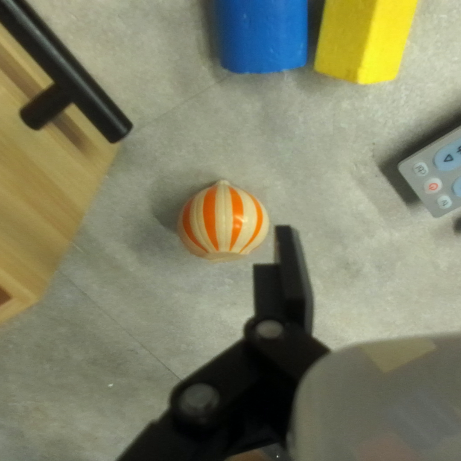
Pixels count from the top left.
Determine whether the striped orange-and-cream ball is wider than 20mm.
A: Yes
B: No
A: Yes
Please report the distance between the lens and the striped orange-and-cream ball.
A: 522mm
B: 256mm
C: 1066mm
B: 256mm
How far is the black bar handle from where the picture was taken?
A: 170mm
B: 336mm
A: 170mm
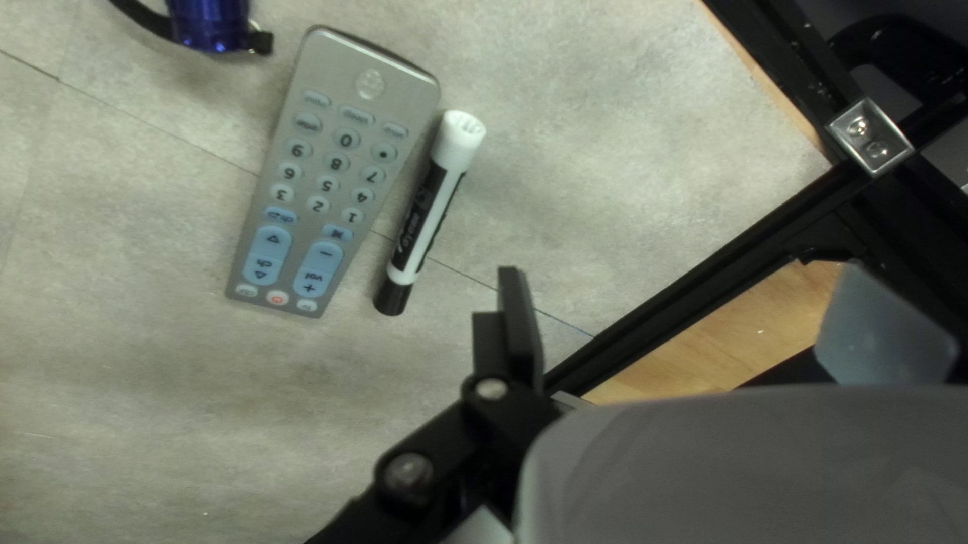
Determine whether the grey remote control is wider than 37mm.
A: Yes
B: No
A: Yes
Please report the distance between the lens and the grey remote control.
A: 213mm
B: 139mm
A: 213mm
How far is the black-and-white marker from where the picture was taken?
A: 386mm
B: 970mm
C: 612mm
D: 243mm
D: 243mm
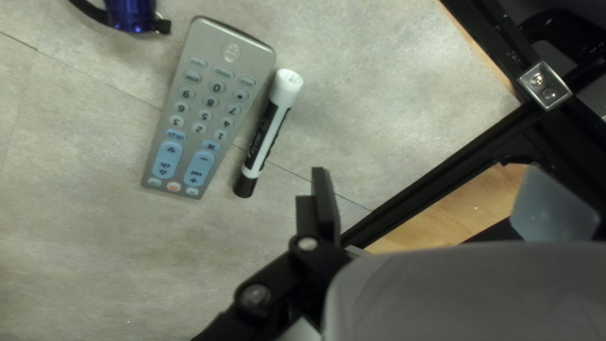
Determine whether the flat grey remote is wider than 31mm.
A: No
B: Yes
B: Yes
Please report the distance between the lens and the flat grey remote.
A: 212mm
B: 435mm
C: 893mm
A: 212mm
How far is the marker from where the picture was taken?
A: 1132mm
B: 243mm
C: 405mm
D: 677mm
B: 243mm
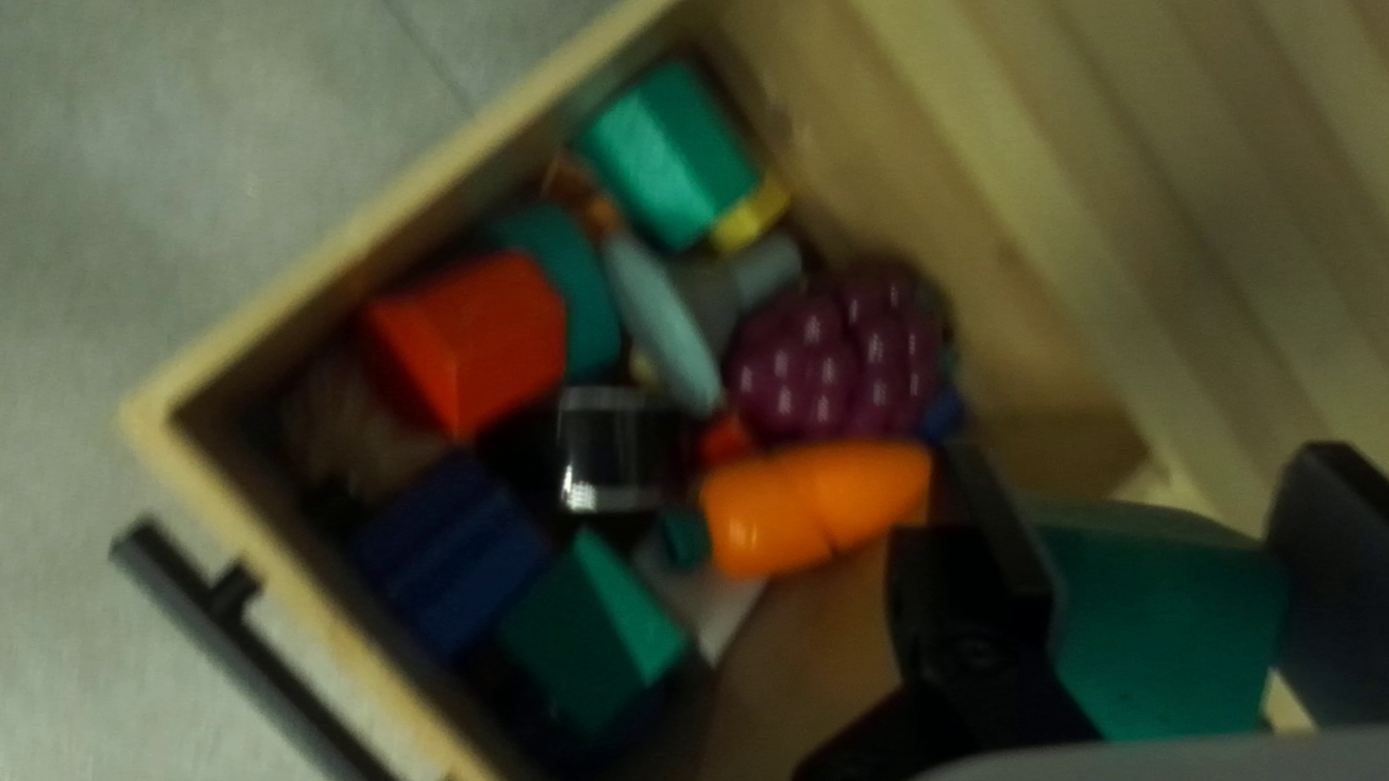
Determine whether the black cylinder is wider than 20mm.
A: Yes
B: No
A: Yes
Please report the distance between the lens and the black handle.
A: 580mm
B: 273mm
B: 273mm
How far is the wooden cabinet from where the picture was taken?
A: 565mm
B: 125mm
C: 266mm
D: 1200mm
C: 266mm
